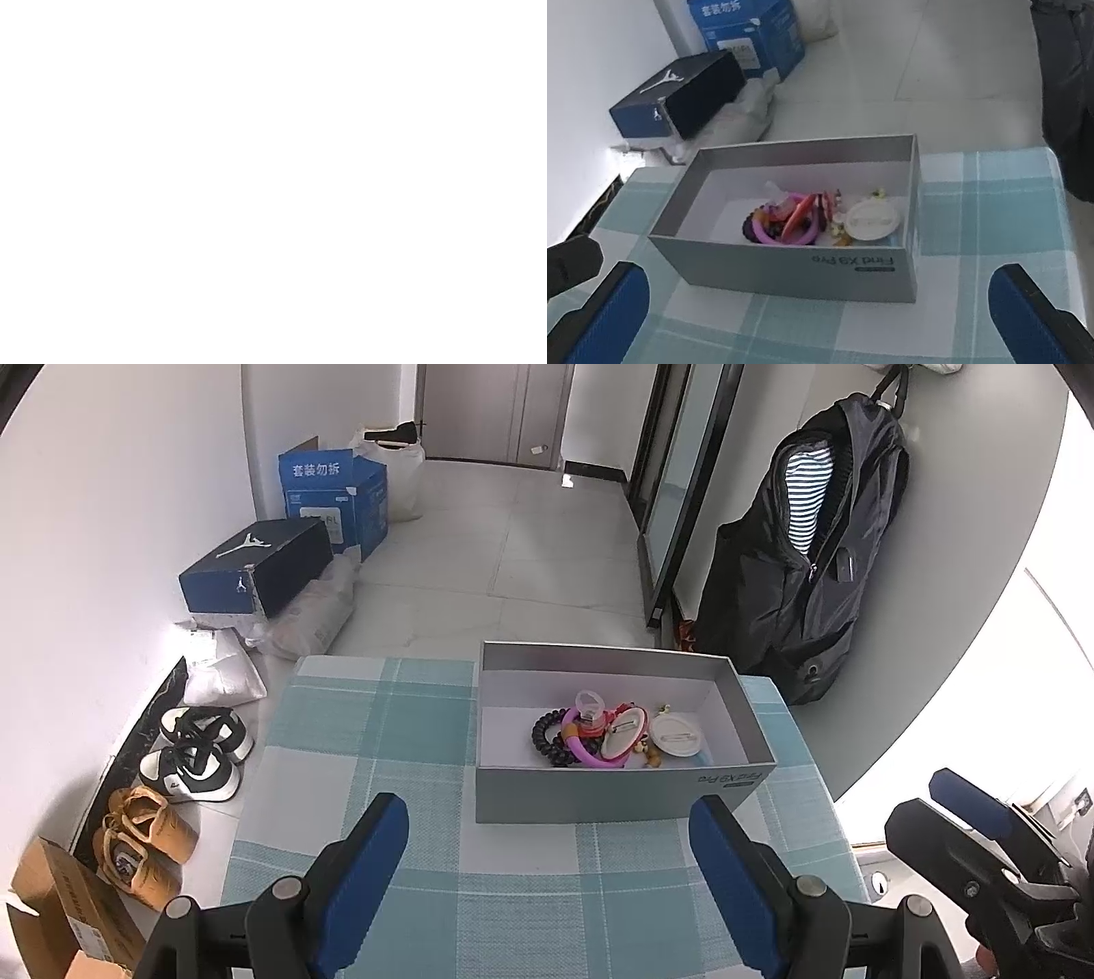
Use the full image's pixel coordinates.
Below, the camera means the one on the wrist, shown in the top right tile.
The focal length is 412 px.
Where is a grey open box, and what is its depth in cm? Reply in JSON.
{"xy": [795, 271], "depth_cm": 25.1}
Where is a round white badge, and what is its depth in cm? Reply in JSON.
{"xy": [873, 216], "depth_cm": 30.0}
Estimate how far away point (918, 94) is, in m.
1.213
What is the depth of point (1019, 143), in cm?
93.1
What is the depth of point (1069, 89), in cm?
38.2
